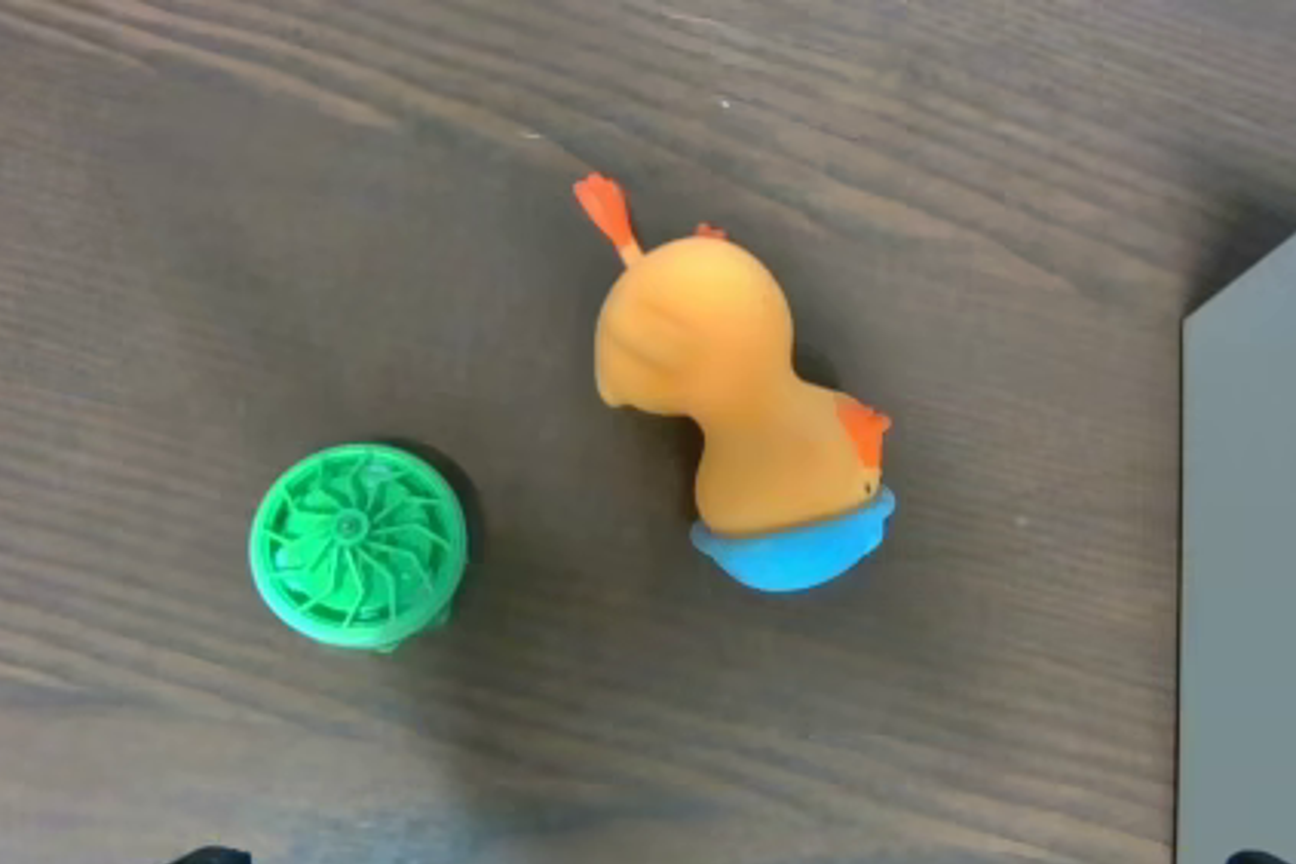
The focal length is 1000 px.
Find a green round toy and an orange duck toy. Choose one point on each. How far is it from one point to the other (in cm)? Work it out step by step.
Green round toy: at (360, 519), depth ≈ 24.4 cm
Orange duck toy: at (693, 332), depth ≈ 25.0 cm
Difference in the image plane ≈ 9.4 cm
Depth difference = 25.0 - 24.4 = 0.6 cm
Straight-line distance = √(difference in the image plane² + depth difference²) = √(9.4² + 0.6²) = 9.4 cm
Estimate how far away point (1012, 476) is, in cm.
30.9
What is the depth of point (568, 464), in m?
0.286
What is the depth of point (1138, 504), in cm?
31.3
